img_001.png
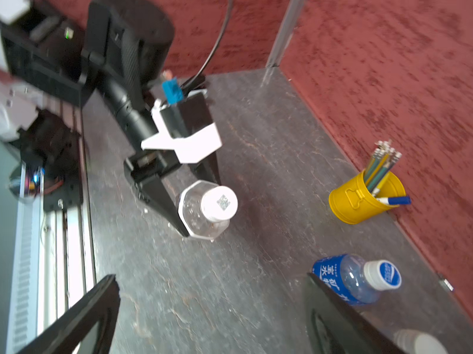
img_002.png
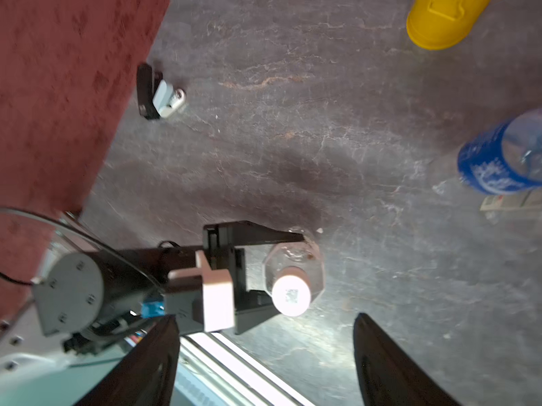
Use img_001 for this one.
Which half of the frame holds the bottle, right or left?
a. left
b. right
b.
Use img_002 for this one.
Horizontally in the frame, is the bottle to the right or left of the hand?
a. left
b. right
b.
